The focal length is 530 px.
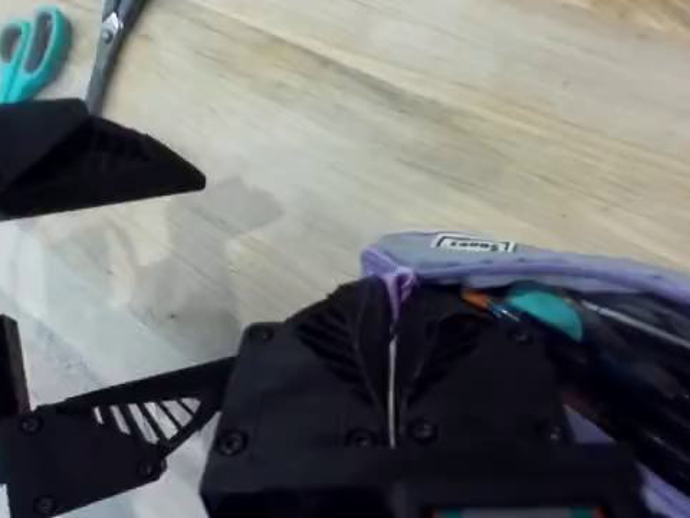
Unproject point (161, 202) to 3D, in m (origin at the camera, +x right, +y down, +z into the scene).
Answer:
(-0.135, -0.042, 0.401)

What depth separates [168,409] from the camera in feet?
0.79

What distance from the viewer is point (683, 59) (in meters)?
0.29

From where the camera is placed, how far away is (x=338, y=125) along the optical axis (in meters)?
0.36

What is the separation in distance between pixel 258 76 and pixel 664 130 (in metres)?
0.28

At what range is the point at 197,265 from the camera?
0.38 meters

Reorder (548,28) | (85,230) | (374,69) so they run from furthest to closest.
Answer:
(85,230) > (374,69) > (548,28)

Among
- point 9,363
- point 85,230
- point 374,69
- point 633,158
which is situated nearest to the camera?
point 9,363

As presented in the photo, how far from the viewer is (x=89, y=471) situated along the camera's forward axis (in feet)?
0.69

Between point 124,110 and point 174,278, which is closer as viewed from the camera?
point 174,278

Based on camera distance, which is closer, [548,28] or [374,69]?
[548,28]

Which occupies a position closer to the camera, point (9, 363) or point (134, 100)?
point (9, 363)

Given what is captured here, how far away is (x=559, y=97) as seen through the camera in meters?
0.31

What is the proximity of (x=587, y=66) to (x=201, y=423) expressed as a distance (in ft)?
0.95

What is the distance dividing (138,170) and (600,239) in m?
0.25

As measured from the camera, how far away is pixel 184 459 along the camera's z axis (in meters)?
0.35

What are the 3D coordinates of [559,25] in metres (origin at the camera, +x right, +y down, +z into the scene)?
(0.135, -0.147, 0.318)

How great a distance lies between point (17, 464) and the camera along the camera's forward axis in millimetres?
207

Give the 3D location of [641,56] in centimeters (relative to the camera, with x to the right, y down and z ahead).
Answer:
(17.5, -11.9, 29.6)

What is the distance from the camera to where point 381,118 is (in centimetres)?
35.0

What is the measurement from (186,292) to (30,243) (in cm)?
15.7

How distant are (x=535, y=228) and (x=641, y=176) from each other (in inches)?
2.54

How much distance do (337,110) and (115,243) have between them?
195 mm
